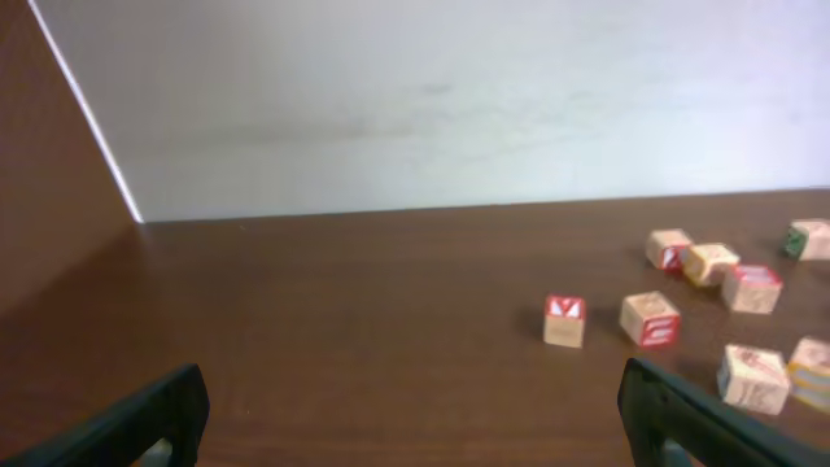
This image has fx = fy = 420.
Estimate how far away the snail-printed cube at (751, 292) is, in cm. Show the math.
Actual span ≈ 4.1 cm
Opposite edges: (749, 312), (754, 266)
Span in pixels = sqrt((754 - 749)^2 + (312 - 266)^2) = 46 px
Distance = focal length * actual span / span in pixels = 420 * 4.1 / 46 = 37.4 cm
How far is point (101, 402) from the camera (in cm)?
34.6
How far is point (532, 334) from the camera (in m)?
0.372
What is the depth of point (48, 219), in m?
0.552
